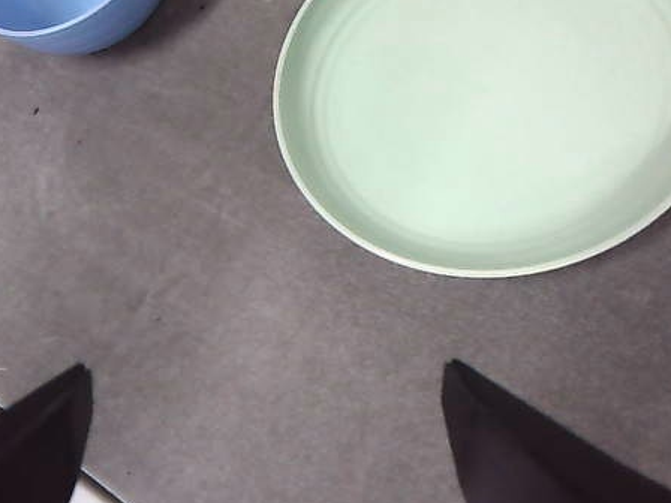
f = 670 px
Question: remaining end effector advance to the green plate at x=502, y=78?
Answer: ~23.1 cm

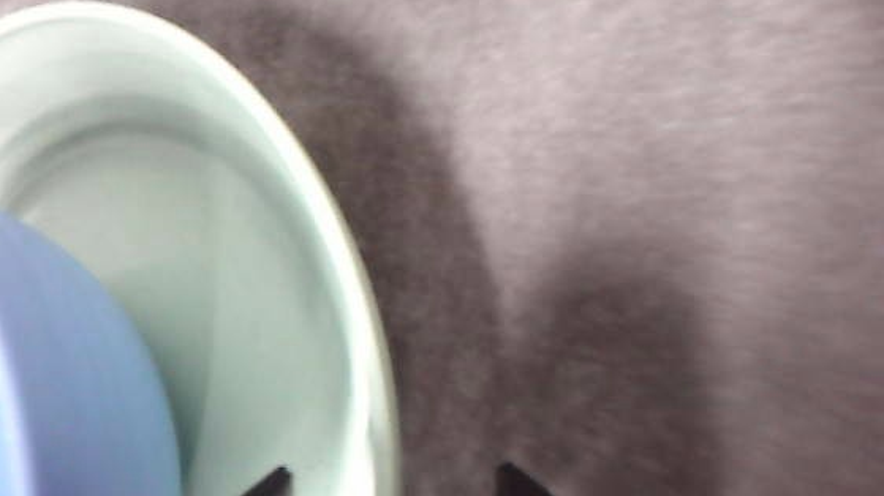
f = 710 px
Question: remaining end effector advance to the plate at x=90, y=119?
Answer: ~8.5 cm

